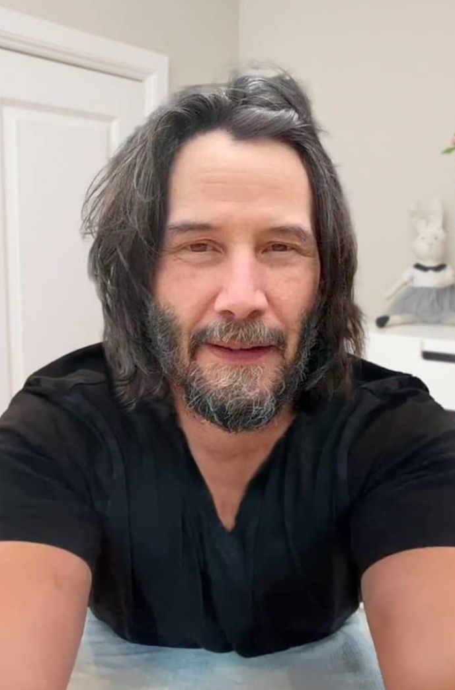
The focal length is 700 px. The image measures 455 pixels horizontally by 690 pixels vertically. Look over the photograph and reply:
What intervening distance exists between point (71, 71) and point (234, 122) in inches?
43.0

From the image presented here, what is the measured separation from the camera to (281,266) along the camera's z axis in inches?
30.3

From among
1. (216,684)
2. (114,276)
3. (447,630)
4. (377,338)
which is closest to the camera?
(447,630)

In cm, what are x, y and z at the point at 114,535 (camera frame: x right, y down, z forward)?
(-12, 21, 76)

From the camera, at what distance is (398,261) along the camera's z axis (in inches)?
81.5

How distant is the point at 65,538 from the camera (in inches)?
26.1

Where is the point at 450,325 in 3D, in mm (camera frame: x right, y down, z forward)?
(579, -50, 1830)

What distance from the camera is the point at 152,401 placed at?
841mm

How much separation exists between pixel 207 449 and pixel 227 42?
178 cm

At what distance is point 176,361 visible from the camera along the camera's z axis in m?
0.79

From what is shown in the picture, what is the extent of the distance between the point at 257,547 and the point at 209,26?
5.97ft

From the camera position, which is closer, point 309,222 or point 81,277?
point 309,222

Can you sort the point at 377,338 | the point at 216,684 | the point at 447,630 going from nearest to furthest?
the point at 447,630, the point at 216,684, the point at 377,338

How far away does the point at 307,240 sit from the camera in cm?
79

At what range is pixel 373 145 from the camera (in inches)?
81.1

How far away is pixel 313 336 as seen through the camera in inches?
32.9

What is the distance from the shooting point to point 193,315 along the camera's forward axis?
762 millimetres

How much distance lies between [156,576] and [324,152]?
535mm

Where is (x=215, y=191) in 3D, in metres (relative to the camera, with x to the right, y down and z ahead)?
(-0.01, -0.16, 0.74)

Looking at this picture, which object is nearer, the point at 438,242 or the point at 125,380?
the point at 125,380

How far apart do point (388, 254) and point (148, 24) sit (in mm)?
935

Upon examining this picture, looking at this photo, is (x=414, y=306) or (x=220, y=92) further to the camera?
(x=414, y=306)

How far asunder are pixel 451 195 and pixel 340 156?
36cm
